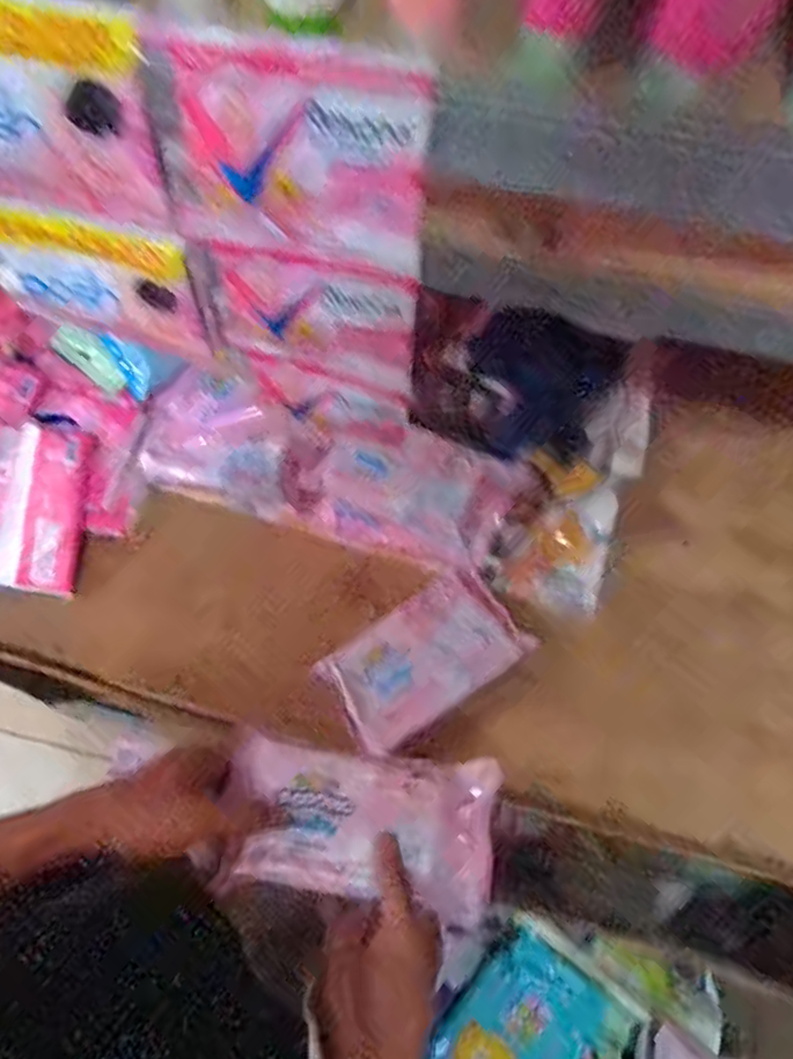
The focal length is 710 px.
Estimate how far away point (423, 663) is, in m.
0.613
